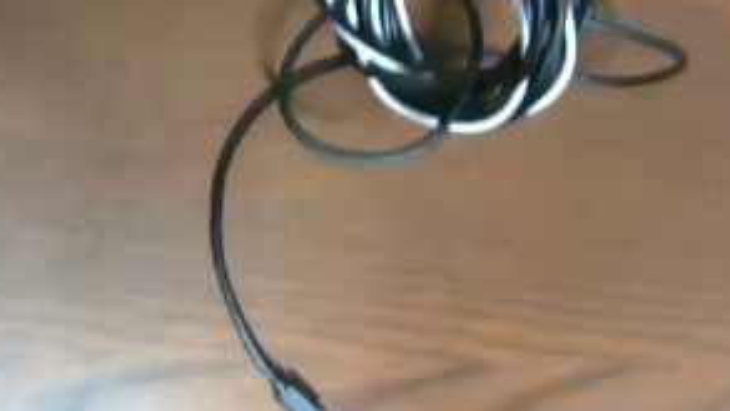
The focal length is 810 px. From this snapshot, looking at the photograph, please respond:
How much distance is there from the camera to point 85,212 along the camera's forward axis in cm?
31.5

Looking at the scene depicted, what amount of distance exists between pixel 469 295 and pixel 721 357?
0.15 m

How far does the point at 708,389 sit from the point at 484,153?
179 millimetres

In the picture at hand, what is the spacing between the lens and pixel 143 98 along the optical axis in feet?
1.06

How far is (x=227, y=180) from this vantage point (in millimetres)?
340

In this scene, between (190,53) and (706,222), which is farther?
(706,222)

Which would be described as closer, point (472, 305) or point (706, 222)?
point (472, 305)

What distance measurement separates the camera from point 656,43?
1.398 ft

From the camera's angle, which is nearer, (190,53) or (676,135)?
(190,53)

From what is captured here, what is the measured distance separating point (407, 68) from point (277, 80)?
0.178 ft

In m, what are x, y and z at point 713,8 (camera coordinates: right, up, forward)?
(0.170, 0.099, 0.439)

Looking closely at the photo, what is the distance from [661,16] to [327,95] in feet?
0.59

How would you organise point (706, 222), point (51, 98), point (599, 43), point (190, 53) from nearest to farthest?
point (51, 98) → point (190, 53) → point (599, 43) → point (706, 222)

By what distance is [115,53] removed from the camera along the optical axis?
317 mm

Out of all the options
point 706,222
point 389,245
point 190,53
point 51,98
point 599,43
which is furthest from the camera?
point 706,222

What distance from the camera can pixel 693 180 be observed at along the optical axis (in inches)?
17.34

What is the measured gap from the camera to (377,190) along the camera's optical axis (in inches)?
14.51

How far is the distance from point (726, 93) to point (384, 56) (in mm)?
202

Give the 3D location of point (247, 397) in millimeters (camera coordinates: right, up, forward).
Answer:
(-52, -83, 350)

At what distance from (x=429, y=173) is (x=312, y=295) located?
0.08m

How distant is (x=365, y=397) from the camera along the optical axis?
14.67 inches

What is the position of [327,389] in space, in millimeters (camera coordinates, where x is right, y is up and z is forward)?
(-18, -82, 365)

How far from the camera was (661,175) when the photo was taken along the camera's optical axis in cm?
43.2
